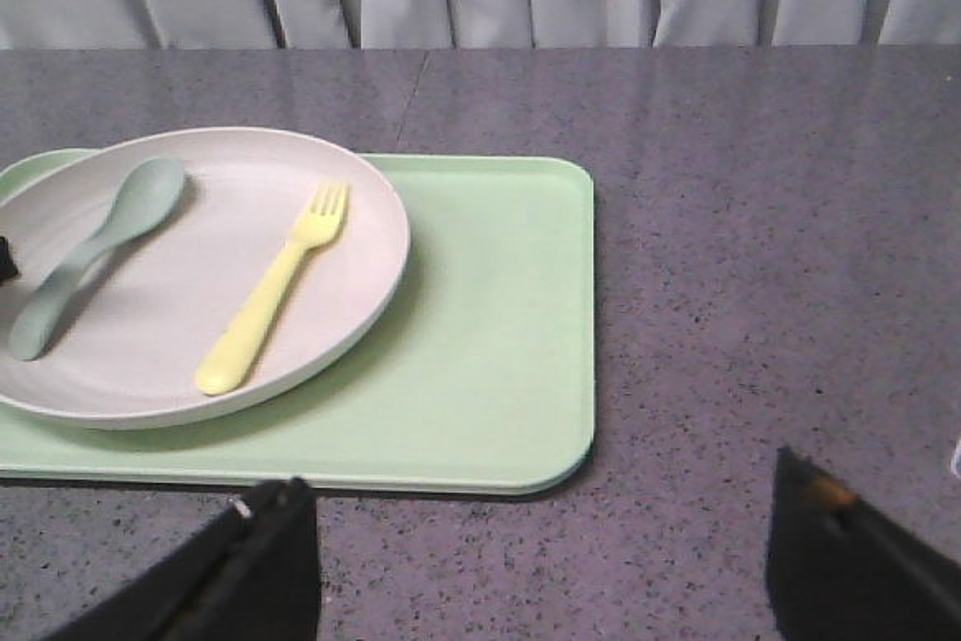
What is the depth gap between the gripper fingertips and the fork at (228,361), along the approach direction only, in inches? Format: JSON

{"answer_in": 10.3}

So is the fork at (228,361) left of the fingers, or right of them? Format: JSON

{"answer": "left"}

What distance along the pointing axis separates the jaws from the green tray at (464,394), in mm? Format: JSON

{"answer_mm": 240}

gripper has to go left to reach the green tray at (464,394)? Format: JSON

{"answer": true}

